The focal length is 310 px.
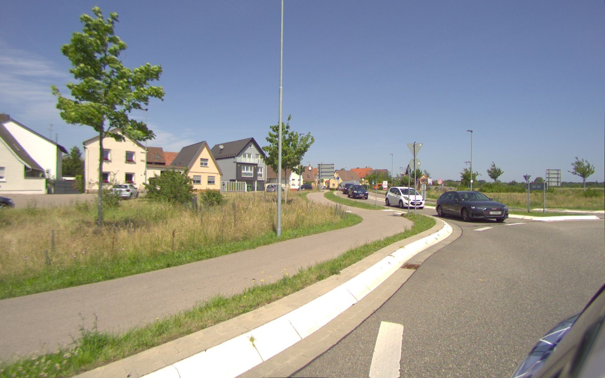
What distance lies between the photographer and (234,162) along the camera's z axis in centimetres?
6244

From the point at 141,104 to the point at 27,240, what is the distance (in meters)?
3.93

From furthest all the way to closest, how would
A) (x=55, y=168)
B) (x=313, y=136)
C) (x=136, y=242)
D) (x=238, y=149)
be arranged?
(x=238, y=149)
(x=55, y=168)
(x=313, y=136)
(x=136, y=242)

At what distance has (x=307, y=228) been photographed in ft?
36.9

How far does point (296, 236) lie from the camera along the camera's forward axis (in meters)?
9.93

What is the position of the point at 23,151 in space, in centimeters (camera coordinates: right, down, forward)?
(-3430, -411, 3897)

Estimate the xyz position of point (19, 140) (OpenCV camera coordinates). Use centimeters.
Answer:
(-3595, -558, 4028)

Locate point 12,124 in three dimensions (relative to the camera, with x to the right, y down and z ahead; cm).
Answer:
(-3650, -743, 3993)

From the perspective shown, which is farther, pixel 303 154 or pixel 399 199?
pixel 399 199

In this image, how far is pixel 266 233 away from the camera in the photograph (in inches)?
394

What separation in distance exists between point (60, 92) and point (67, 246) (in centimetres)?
328

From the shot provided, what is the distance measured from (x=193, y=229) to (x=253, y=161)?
57.0m

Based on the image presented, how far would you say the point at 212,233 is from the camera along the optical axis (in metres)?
8.55

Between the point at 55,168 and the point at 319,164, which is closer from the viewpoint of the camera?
the point at 55,168

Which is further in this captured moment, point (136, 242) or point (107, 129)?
point (107, 129)

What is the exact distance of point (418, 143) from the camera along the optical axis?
654 inches

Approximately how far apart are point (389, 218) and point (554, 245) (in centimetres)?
827

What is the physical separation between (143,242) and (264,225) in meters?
4.32

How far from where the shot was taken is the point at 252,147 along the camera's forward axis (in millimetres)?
65813

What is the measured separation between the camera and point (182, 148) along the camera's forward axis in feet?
193

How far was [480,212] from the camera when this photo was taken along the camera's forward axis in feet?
46.7

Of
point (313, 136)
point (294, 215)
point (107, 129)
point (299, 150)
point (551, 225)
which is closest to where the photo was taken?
point (107, 129)

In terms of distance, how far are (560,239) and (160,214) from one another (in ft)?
41.9
